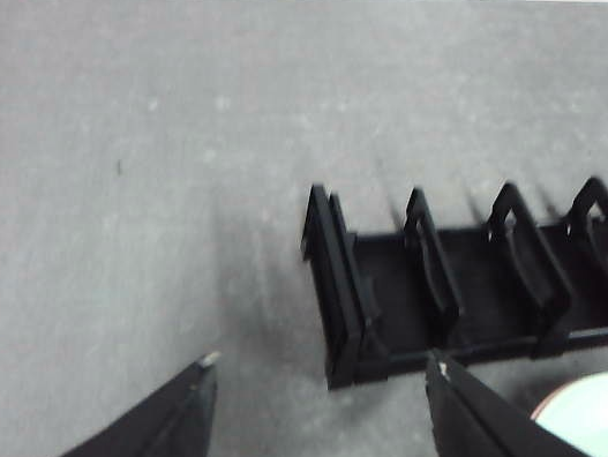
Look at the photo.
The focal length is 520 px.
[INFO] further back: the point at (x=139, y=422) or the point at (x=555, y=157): point at (x=555, y=157)
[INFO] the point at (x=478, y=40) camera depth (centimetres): 65.0
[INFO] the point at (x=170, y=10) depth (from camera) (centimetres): 62.2
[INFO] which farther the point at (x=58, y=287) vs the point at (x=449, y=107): point at (x=449, y=107)
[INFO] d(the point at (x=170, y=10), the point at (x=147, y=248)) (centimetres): 33.9
